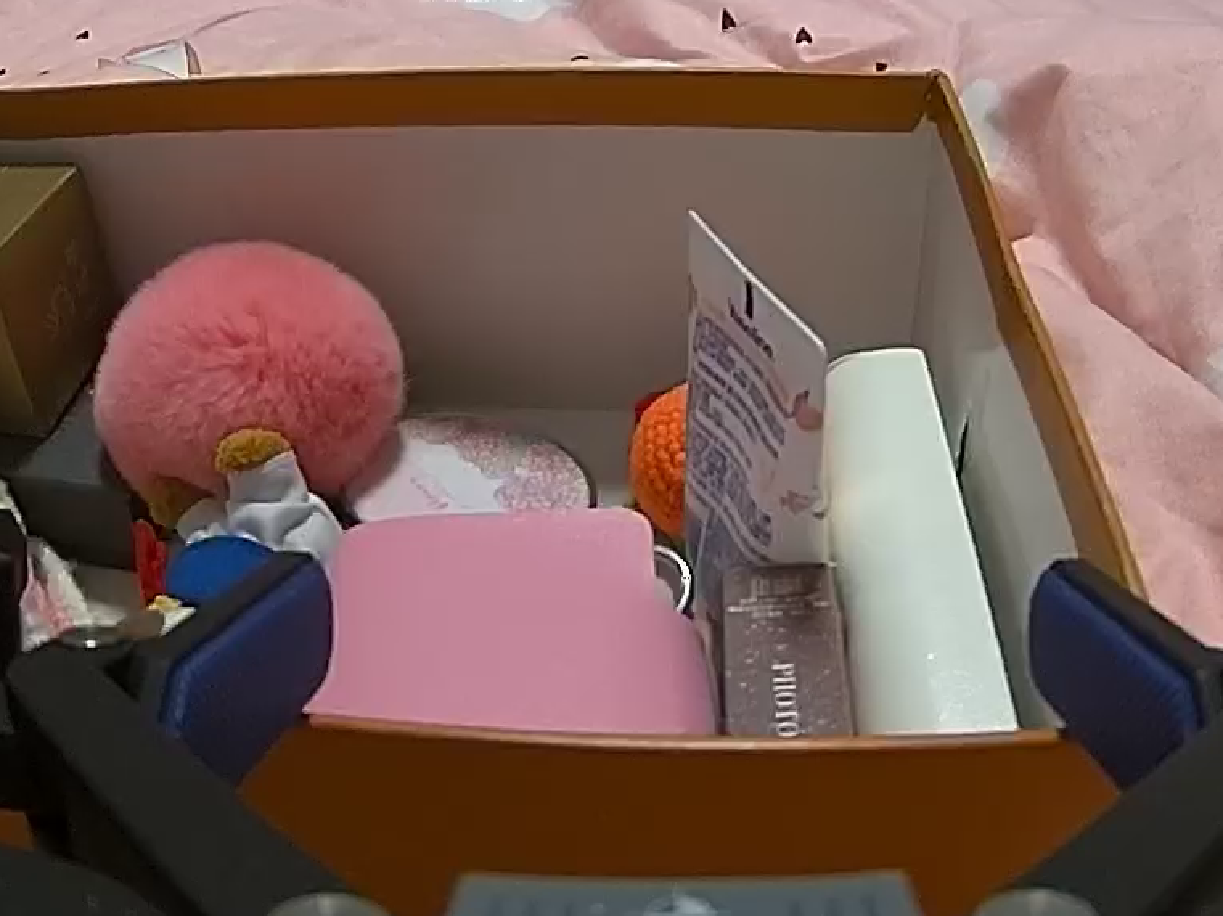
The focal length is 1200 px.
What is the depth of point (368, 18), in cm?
66.9
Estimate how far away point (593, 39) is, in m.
0.643
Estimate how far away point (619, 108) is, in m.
0.320
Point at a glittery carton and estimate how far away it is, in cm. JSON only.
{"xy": [786, 650], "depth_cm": 21.5}
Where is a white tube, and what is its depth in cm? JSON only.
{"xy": [915, 545], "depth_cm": 22.6}
